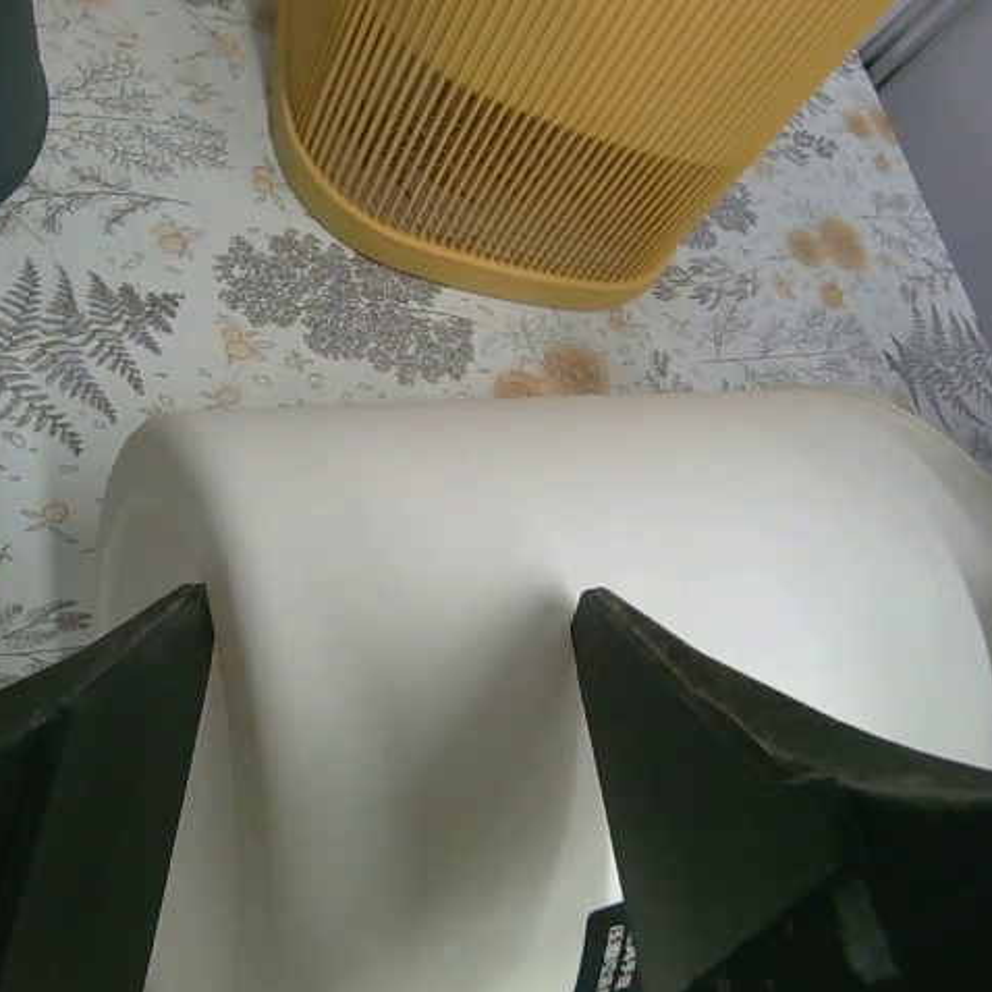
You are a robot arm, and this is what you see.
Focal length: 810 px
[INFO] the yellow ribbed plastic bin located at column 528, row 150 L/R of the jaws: right
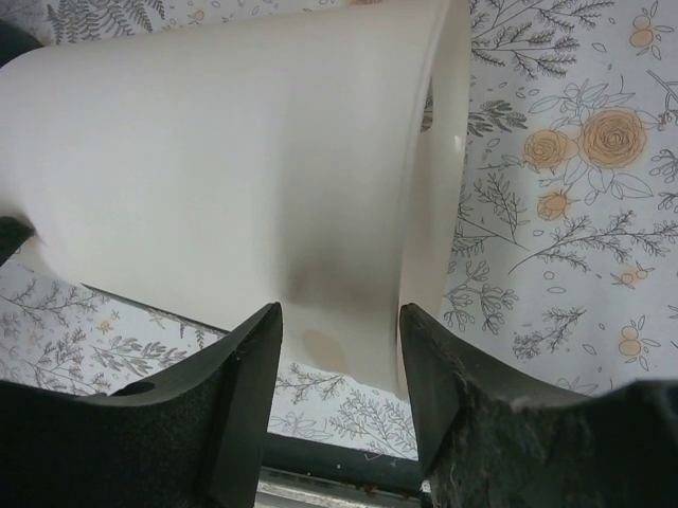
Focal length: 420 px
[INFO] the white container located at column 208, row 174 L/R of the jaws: left
